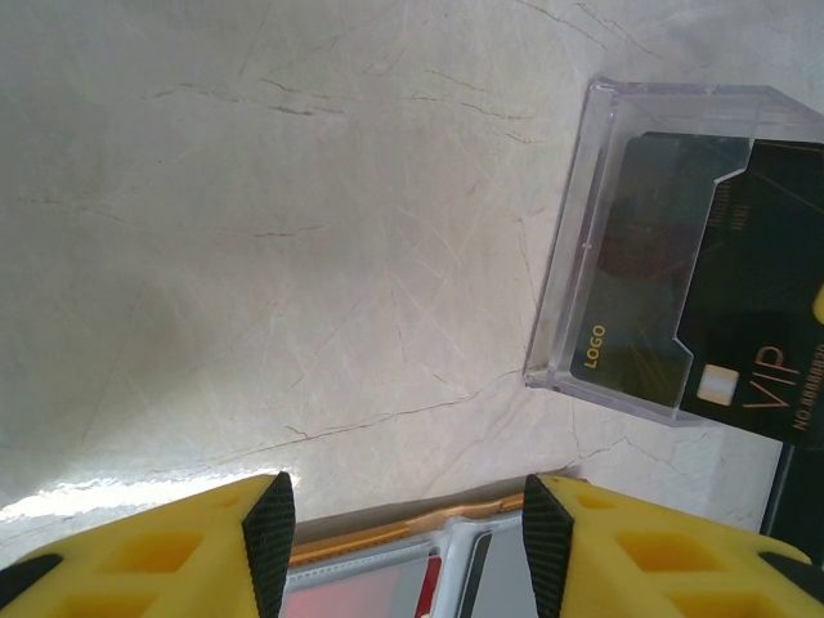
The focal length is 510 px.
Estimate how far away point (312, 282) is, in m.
0.123
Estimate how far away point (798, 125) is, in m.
0.150
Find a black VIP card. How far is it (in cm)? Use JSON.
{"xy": [728, 350], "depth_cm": 15.3}
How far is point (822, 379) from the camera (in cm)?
14.0
